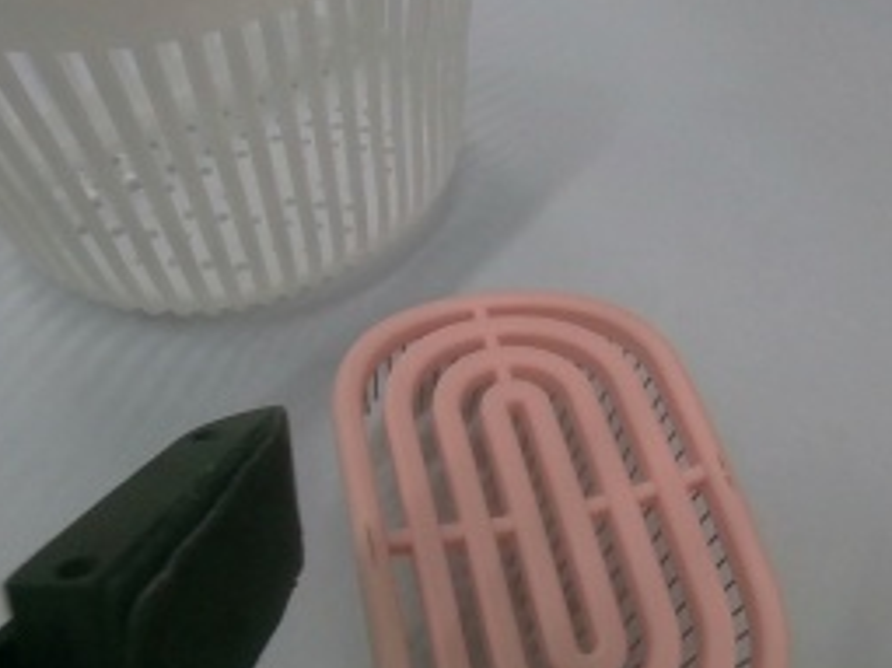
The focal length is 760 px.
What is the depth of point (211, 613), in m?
0.07
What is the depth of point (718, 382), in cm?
20.5
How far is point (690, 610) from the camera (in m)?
0.14
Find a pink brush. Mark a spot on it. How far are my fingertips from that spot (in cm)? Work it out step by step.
Where the fingertips would meet: pixel (618, 435), depth: about 11.2 cm
Pink brush: pixel (571, 599), depth: about 13.9 cm
Forward = object depth - fingertip depth = 13.9 - 11.2 = 2.7 cm
Right of the fingertips: about -0.6 cm
Down from the fingertips: about 3.2 cm
Distance = sqrt(forward^2 + right^2 + down^2) = sqrt(2.7^2 + (-0.6)^2 + 3.2^2) = 4.2 cm
